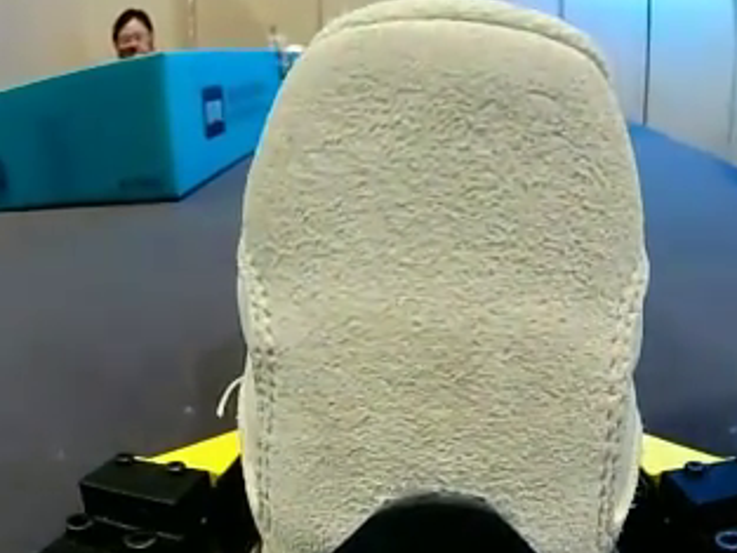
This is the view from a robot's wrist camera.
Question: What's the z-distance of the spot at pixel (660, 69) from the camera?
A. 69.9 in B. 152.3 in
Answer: A.

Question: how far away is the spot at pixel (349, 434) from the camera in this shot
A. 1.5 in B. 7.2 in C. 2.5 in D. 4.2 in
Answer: C.

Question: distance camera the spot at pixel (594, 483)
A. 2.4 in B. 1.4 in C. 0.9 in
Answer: A.

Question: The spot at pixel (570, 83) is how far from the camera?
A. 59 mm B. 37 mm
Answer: A.

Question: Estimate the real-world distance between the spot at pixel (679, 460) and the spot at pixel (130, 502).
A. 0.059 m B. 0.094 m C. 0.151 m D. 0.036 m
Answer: B.

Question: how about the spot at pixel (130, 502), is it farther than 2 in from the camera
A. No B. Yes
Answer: B.

